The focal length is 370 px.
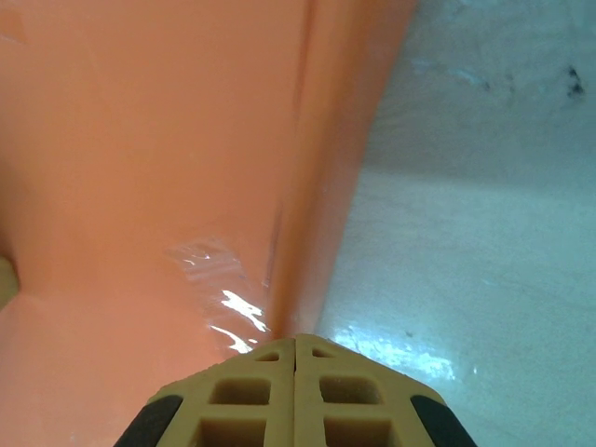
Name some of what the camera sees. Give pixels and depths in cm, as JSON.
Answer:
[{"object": "paper", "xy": [140, 140], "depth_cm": 13.2}]

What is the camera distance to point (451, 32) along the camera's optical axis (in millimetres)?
123

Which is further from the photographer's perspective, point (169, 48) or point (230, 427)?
point (169, 48)

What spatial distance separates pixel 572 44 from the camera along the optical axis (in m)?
0.113

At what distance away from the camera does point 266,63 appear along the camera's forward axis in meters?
0.128

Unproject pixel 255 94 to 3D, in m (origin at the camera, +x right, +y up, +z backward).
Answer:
(-0.014, 0.045, -0.131)

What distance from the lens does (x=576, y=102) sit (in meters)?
0.116

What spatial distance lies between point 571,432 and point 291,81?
16.9cm

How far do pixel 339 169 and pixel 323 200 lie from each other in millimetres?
13

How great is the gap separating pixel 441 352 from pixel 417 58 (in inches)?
4.53

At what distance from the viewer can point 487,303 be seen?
14.0cm

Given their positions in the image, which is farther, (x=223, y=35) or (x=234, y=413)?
(x=223, y=35)

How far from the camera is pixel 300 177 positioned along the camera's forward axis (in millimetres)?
134

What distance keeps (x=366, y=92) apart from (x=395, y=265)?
6.8 cm

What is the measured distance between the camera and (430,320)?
0.488 ft

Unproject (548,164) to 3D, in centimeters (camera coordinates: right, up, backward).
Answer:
(8.5, 1.9, -12.3)

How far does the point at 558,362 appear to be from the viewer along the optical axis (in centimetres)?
13.6
